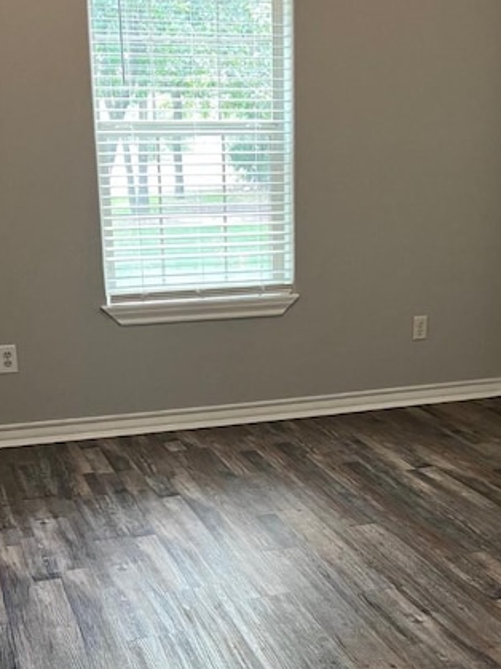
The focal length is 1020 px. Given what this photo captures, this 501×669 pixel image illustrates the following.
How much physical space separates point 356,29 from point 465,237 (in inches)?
43.0

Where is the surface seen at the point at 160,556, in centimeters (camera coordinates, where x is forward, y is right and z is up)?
(330, -30, -73)

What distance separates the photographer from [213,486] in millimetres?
3955

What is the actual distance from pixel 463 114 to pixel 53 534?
2.77 meters

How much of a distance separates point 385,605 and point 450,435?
5.79 feet

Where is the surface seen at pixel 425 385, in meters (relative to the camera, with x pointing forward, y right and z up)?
(5.08, 0.88, -0.26)

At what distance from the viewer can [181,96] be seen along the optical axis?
4488 millimetres

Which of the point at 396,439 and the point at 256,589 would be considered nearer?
the point at 256,589

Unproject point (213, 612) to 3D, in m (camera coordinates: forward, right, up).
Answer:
(2.90, -0.11, -0.81)

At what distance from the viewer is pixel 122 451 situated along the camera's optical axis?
4.40 m

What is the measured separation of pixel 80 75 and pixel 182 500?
180cm

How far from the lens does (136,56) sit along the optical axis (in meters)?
4.40

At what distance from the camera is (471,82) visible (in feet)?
15.9

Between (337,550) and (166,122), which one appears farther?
(166,122)

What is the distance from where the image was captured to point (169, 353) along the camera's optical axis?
465 cm

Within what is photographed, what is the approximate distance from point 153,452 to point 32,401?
1.94ft

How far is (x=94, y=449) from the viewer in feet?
14.5

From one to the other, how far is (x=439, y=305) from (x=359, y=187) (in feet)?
2.36

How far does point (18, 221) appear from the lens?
171 inches

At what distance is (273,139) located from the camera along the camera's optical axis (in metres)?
4.64
